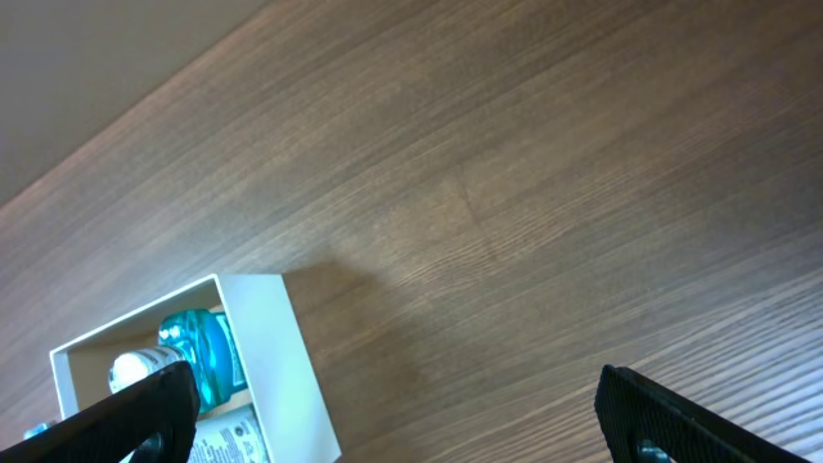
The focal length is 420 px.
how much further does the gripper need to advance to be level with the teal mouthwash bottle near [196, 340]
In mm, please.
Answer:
168 millimeters
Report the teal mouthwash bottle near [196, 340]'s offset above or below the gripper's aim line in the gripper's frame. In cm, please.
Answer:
down by 12.7 centimeters
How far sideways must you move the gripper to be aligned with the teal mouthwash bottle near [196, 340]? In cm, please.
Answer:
left by 15.5 centimeters
